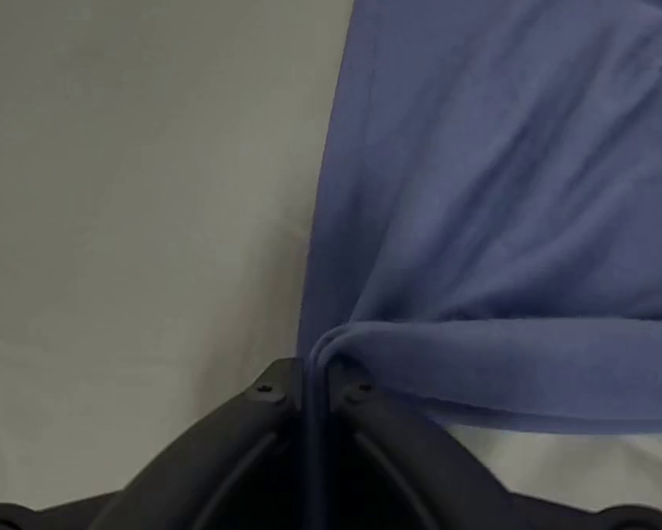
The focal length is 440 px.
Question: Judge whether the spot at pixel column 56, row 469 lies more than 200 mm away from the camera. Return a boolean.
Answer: false

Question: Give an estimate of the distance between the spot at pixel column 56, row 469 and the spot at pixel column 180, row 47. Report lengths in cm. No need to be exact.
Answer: Somewhere around 26 cm.

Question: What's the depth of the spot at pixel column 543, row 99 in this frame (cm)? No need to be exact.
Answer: 21 cm from the camera.

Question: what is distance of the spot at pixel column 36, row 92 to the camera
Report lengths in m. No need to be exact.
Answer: About 0.24 m.

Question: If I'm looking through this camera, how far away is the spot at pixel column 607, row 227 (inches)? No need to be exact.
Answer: 7 in.

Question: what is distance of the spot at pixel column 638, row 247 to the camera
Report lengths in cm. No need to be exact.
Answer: It's about 17 cm away.

